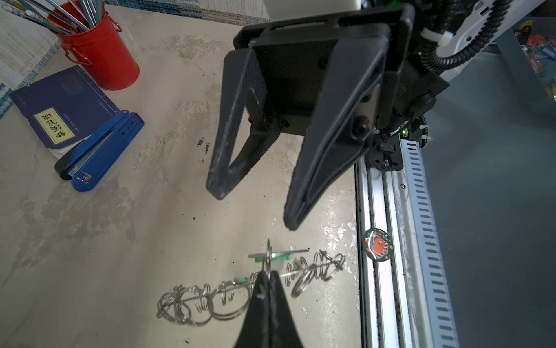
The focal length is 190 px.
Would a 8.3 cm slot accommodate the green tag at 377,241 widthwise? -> Yes.
